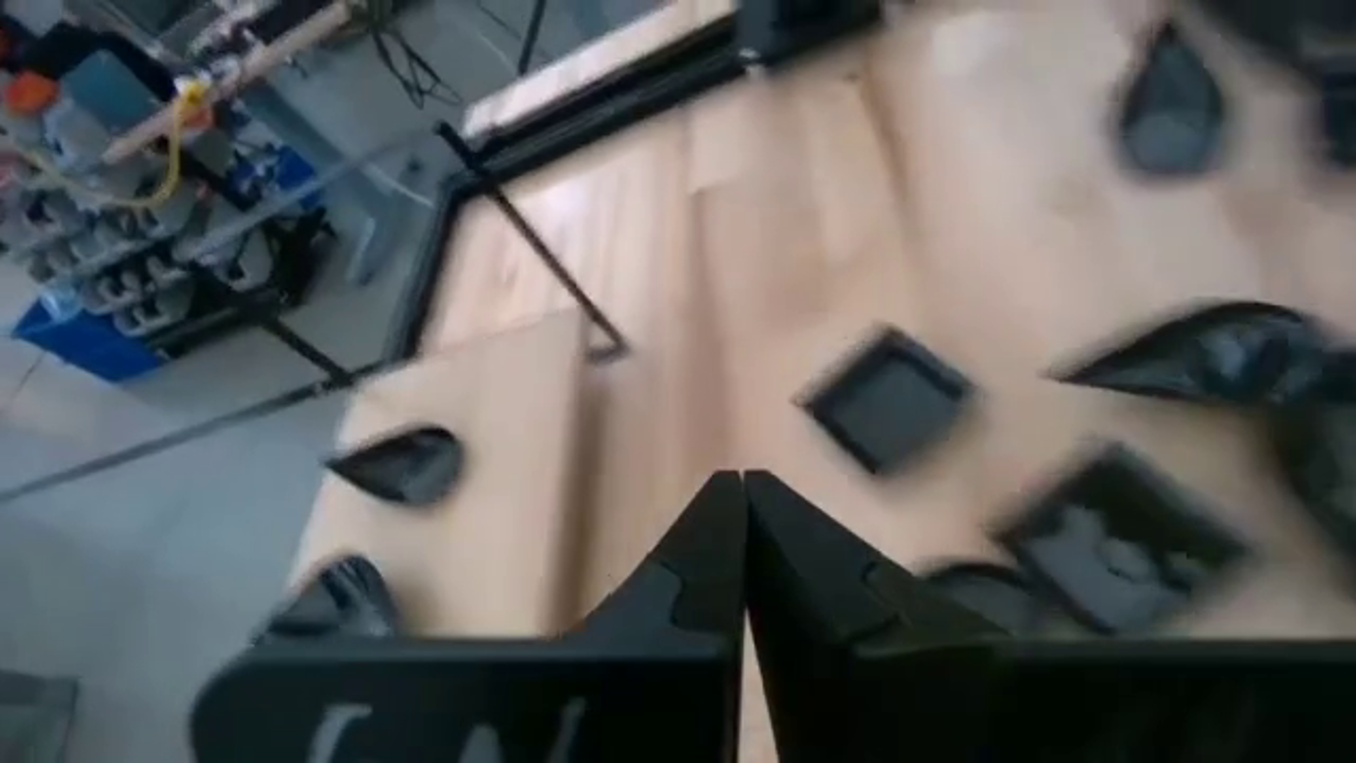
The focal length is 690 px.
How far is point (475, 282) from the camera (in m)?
0.577
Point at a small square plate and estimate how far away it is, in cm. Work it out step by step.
Location: (886, 403)
Endpoints: (842, 446), (934, 355)
Span in the image = √((934 − 842)² + (446 − 355)²) = 129 px
Actual span ≈ 6.1 cm
Distance from the camera = focal length × actual span / span in the image = 690 × 6.1 / 129 = 32.6 cm
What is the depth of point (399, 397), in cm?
46.0
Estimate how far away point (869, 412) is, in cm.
33.3
